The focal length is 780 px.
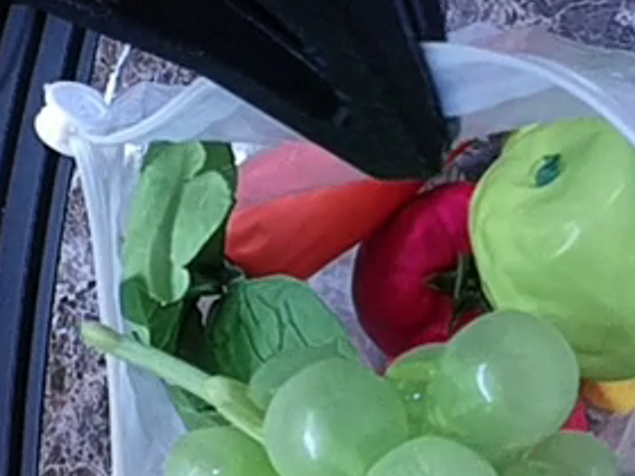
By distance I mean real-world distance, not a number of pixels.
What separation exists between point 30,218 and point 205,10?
12.09 inches

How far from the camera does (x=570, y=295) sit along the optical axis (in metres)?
0.198

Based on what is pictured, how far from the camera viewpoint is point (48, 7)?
104 mm

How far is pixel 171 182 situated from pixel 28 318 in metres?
0.249

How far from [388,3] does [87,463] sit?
0.314 m

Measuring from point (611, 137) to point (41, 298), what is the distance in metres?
0.286

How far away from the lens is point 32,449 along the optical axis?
354 mm

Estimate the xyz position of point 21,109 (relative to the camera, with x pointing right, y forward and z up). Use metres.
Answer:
(-0.164, 0.405, 0.067)

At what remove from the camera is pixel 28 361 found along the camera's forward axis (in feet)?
1.211

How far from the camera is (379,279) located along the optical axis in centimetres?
26.1

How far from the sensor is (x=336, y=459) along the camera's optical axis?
9.4cm

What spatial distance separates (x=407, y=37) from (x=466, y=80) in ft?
0.046

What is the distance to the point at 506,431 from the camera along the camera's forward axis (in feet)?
0.298

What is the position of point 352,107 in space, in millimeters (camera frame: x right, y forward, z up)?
(5, 105, 18)

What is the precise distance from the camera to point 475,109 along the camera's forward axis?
10.8cm

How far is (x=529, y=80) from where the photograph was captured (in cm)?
10.0

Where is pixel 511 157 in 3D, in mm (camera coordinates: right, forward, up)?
(55, 213, 23)
